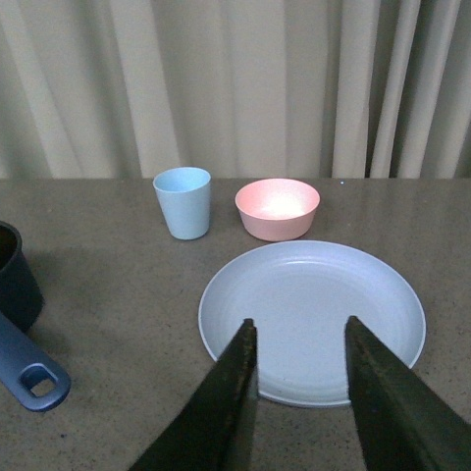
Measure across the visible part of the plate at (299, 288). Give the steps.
Physical size ≈ 21.4 cm
Edges: (199, 323), (425, 323)
Apparent size = 425 - 199 = 226 px
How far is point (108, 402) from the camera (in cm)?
33.7
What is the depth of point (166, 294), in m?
0.451
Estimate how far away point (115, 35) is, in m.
0.588
